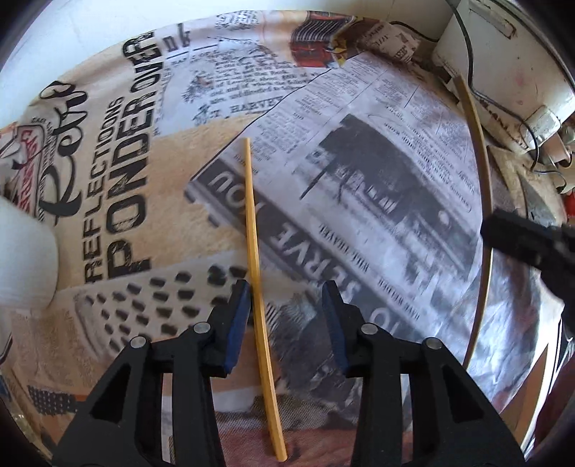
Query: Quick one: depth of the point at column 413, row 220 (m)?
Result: 0.147 m.
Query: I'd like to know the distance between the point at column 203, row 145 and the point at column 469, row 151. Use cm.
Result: Estimated: 28.0 cm.
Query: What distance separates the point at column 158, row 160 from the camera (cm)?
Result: Depth: 14.4 cm.
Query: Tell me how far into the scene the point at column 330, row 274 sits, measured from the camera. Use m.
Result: Somewhere near 0.131 m.
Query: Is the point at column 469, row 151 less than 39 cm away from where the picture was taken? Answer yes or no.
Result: yes
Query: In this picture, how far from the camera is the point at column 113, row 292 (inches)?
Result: About 4.4 in.
